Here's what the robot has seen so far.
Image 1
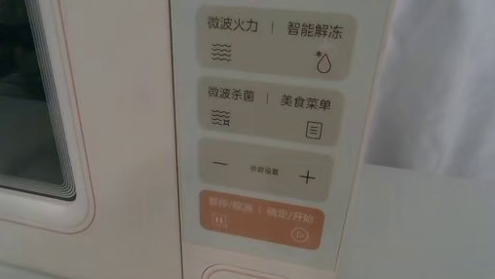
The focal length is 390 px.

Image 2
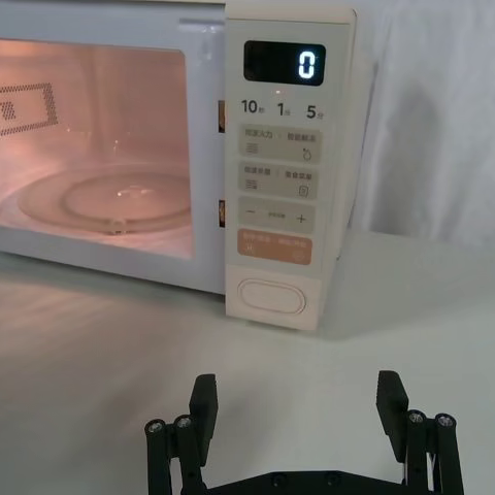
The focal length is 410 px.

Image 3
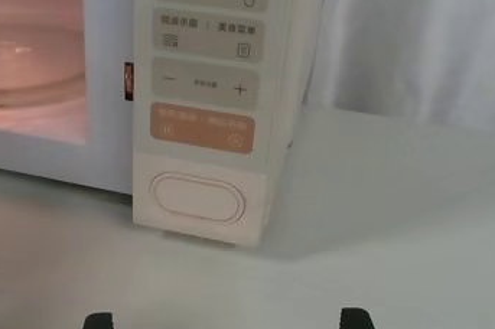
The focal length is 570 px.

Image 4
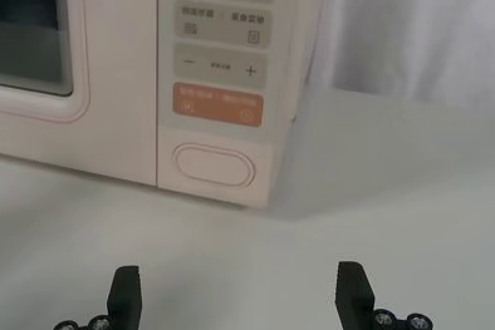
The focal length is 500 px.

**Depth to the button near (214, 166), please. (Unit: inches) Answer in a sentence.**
The button near (214, 166) is at a depth of 13.2 inches.

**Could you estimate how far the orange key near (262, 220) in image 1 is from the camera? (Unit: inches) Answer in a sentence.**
In camera coordinates, the orange key near (262, 220) in image 1 has a depth of 7.1 inches.

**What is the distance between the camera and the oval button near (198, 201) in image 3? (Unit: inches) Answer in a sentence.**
The distance between the lens and the oval button near (198, 201) in image 3 is 13.3 inches.

